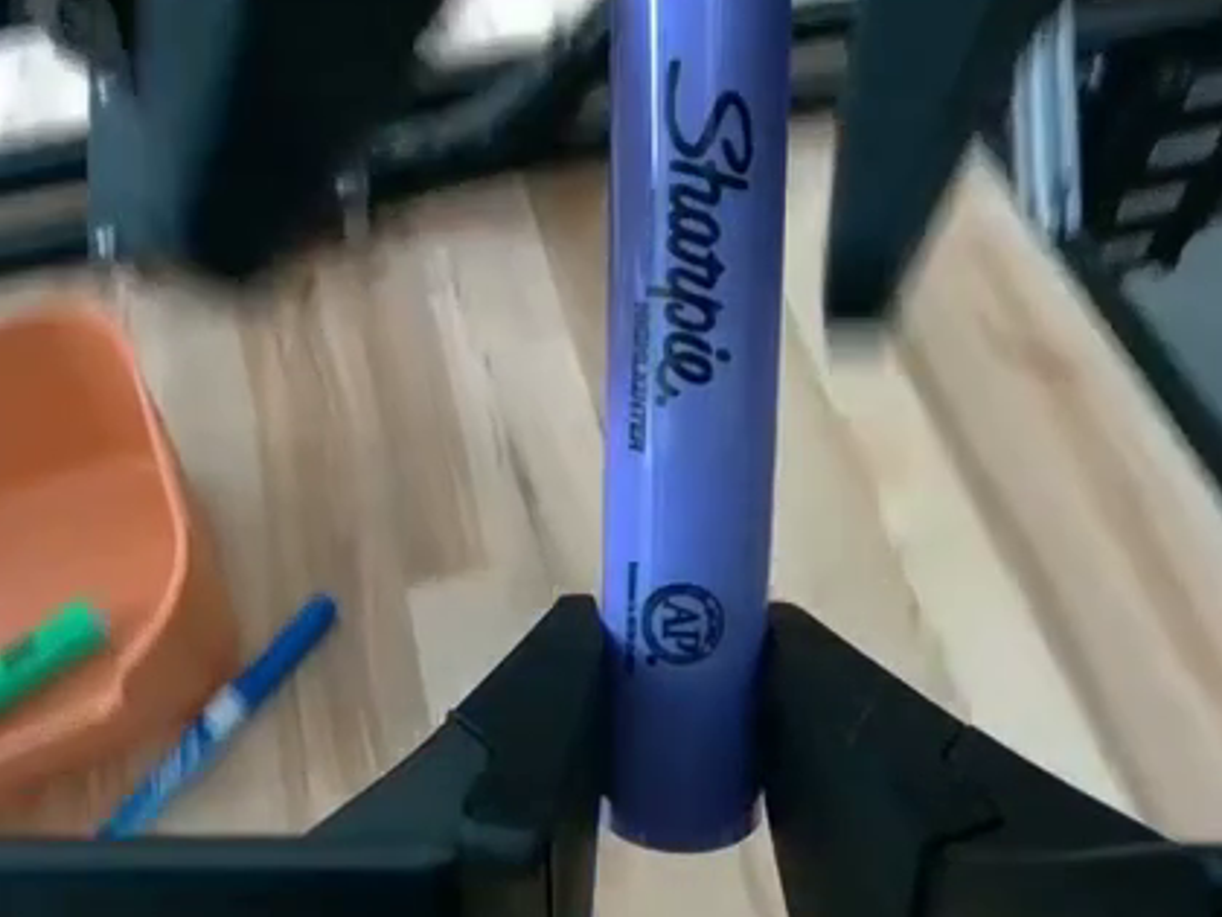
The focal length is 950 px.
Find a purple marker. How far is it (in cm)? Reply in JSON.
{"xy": [705, 4], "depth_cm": 8.1}
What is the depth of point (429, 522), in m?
0.368
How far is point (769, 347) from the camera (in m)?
0.091
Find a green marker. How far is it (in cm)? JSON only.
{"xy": [71, 636], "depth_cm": 33.0}
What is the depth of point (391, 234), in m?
0.447
